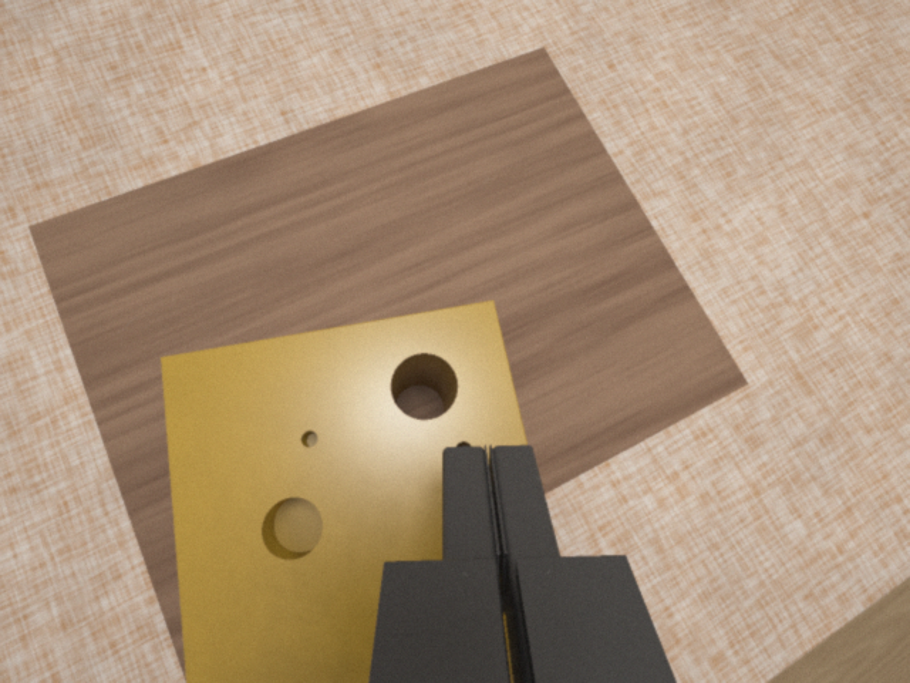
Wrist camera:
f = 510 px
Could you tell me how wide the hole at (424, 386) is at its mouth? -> 24 mm
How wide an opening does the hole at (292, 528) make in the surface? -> 19 mm
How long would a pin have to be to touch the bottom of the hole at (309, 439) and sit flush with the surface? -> 11 mm
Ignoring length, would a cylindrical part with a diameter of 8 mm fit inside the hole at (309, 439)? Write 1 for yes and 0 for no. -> 0
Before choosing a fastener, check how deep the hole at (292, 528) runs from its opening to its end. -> 16 mm
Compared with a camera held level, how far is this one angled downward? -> 75 degrees
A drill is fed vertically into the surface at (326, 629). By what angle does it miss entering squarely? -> 0 degrees
